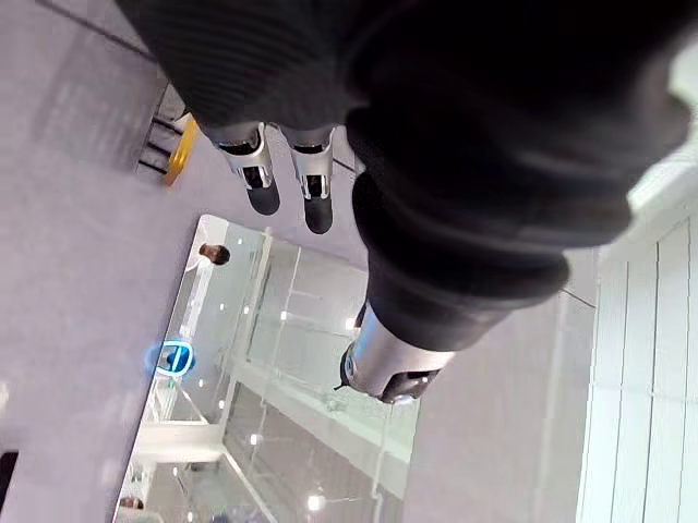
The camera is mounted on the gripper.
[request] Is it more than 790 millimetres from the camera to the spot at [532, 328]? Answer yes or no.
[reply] Yes
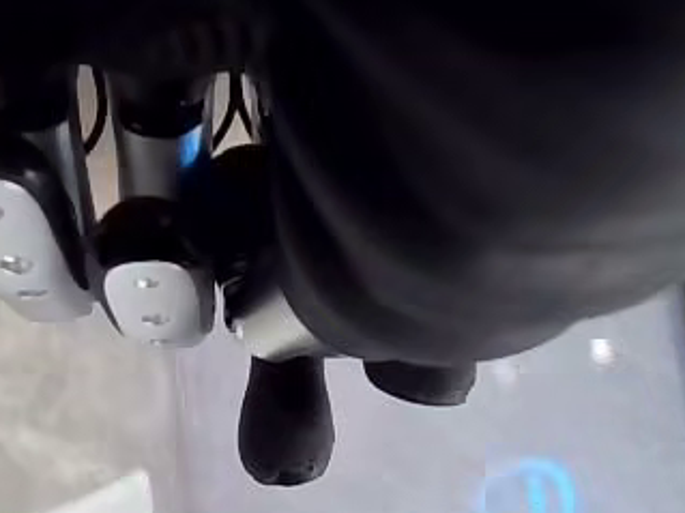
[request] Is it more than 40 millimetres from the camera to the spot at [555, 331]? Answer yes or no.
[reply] Yes
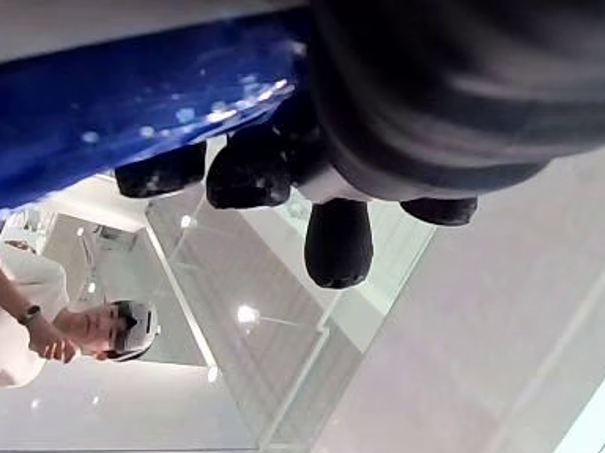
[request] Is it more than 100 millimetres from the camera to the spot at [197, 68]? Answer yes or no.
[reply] No
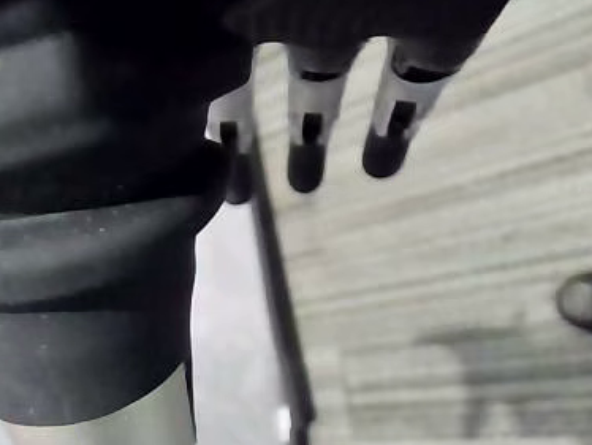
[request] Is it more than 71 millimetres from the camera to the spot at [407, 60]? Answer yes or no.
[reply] Yes
